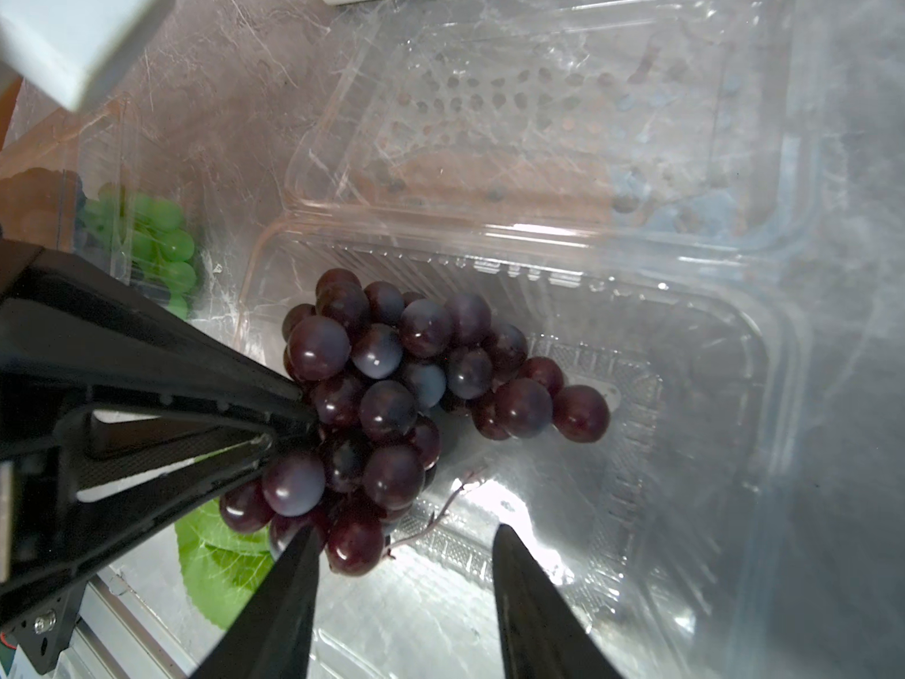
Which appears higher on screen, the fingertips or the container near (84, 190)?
In the image, the container near (84, 190) appears higher than the fingertips.
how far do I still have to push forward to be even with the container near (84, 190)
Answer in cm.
I'd say 15.0 centimeters.
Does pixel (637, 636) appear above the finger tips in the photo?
No.
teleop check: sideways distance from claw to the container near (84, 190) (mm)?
My estimate is 172 millimeters to the left.
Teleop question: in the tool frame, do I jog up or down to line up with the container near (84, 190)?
It's up in the gripper's frame.
